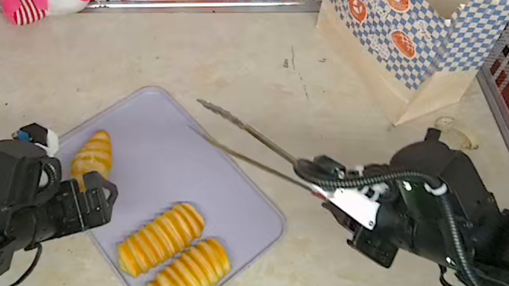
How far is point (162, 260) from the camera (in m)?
0.858
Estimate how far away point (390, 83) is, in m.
1.000
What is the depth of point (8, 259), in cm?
57.8
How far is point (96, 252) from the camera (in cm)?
88.3
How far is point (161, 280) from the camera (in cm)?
83.0
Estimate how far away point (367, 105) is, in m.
1.079
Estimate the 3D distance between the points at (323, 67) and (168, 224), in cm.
46.9
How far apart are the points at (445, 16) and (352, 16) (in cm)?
21.5
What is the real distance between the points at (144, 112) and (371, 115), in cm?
42.5
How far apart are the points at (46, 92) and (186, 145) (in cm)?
29.9
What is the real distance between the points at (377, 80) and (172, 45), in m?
0.415
